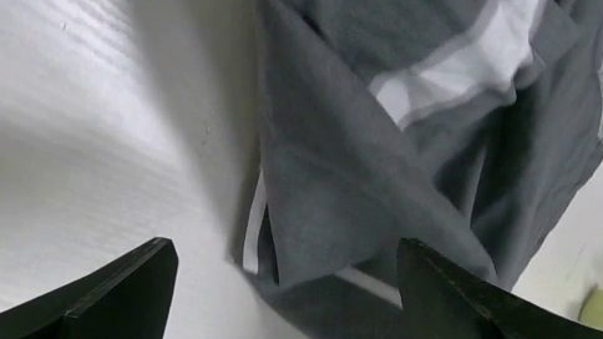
Gripper needs to go left or right to reach the cloth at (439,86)? Return JSON. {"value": "right"}
By how much should the gripper move forward to bring its tips level with the cloth? Answer in mm. Return JSON. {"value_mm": 66}
